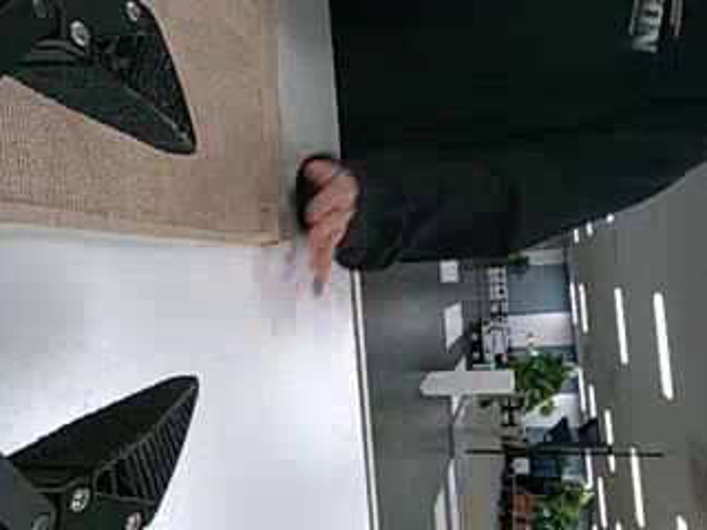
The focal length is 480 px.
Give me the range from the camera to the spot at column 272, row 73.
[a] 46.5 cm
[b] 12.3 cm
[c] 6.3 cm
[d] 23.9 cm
[a] 46.5 cm
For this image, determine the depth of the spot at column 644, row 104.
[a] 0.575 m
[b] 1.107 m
[a] 0.575 m
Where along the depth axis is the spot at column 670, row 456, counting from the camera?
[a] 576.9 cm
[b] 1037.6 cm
[a] 576.9 cm
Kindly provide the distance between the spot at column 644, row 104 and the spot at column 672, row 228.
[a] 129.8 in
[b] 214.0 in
[b] 214.0 in
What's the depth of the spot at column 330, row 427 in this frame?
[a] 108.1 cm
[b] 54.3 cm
[b] 54.3 cm
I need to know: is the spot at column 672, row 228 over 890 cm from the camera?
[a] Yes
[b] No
[b] No
